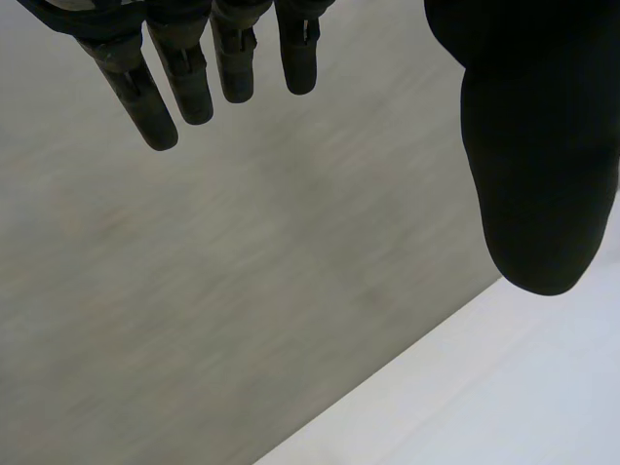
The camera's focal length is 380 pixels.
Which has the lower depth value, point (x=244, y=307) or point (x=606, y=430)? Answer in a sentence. The nearer one is point (x=606, y=430).
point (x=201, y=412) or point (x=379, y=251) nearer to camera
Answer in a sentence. It looks like point (x=201, y=412) is nearer.
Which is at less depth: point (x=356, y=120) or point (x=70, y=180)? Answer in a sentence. I'd say point (x=70, y=180).
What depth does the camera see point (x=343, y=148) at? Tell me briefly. About 25.1 in from the camera.
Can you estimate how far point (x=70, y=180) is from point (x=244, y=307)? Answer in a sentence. They're about 11.8 in apart.
